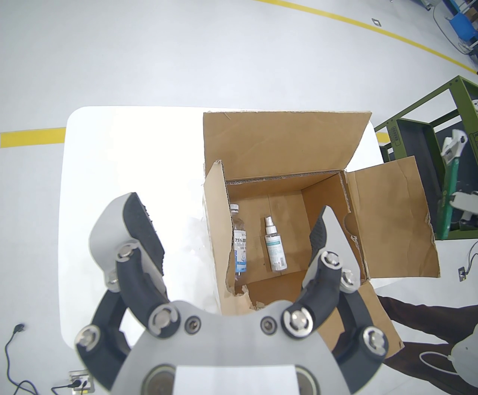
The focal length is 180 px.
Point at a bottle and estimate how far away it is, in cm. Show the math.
Pixel: (274, 246)
Opposite edges: (267, 216), (280, 271)
Span in the image = sqrt((280 - 267)**2 + (271 - 216)**2) = 57 px
True span ~ 13.8 cm
Depth = focal length * true span / span in the image = 180 * 13.8 / 57 = 43.6 cm
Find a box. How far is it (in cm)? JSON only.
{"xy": [279, 165], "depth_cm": 33.0}
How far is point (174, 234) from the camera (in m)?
0.442
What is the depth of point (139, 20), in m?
1.260
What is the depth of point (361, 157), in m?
0.609
